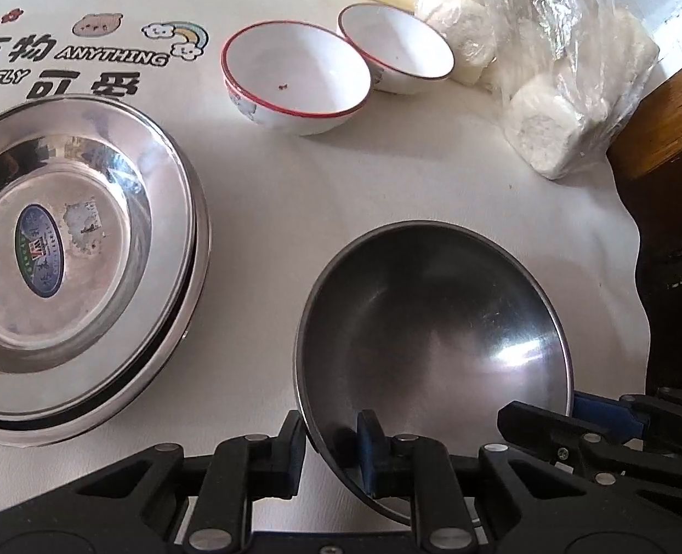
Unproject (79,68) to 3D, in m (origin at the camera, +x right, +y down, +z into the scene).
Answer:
(-0.171, -0.145, 0.208)

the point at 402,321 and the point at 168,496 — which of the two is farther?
the point at 402,321

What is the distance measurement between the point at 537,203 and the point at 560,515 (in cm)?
27.7

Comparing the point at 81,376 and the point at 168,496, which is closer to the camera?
the point at 168,496

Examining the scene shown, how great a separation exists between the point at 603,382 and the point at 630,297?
0.310ft

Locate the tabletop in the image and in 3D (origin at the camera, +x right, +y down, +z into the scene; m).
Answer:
[381,175], at (0.025, -0.062, 0.246)

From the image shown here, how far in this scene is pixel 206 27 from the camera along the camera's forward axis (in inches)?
9.90

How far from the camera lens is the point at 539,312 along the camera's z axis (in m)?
0.173

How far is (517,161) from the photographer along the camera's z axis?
298mm

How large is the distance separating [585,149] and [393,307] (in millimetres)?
223

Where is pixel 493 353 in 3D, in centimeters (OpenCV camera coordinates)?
(7.0, 3.4, 17.8)

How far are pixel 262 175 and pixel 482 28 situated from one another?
0.208 metres

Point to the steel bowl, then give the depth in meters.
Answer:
(436, 329), 0.176 meters

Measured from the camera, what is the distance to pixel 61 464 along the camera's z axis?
0.445 feet

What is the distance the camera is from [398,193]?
245mm

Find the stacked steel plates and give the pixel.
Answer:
(53, 252)

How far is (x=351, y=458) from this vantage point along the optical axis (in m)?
0.130

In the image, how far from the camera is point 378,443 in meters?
0.104

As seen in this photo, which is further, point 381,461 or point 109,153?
point 109,153

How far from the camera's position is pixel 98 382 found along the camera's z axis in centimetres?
13.2
